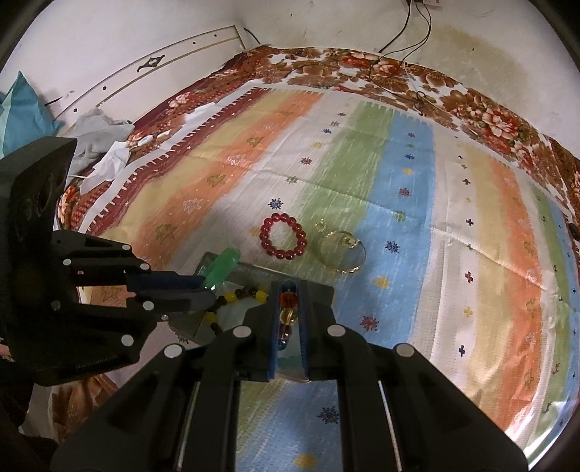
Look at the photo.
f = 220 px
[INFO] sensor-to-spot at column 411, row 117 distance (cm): 51.7
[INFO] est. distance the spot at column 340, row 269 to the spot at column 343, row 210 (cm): 10.2
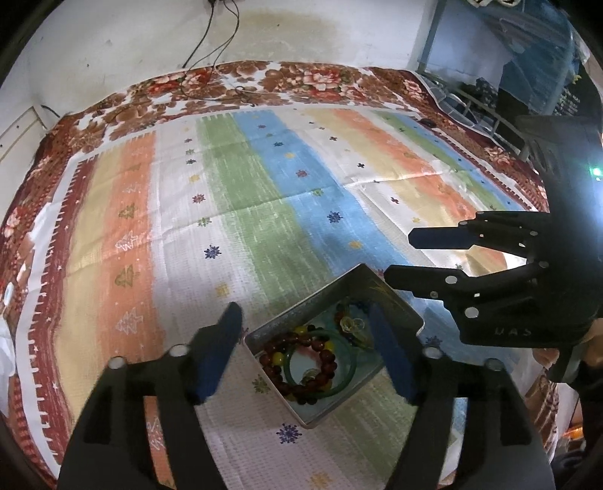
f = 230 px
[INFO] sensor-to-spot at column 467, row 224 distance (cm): 15.1
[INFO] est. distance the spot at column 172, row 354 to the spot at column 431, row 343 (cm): 26.9
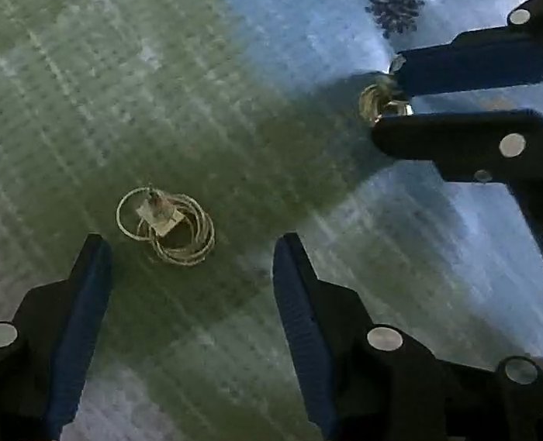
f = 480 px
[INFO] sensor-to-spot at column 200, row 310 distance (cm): 12.5
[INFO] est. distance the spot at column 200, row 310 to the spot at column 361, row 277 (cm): 4.6
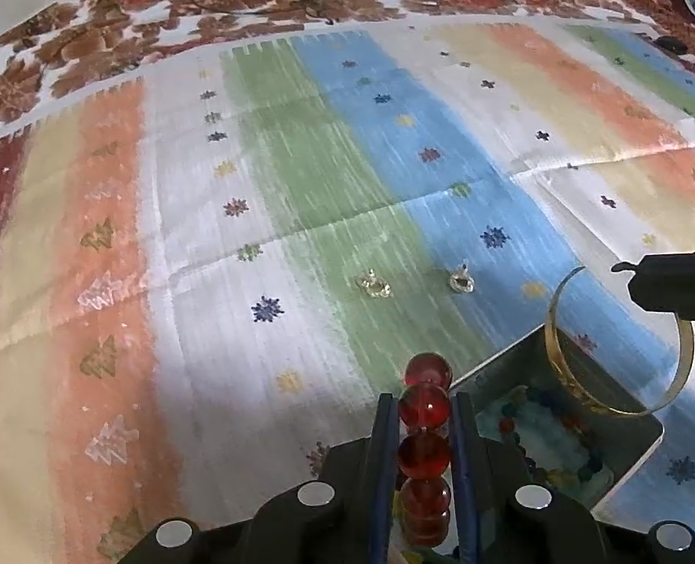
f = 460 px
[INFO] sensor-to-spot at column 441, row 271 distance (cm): 34.9
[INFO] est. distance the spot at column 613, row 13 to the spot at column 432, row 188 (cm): 87.6
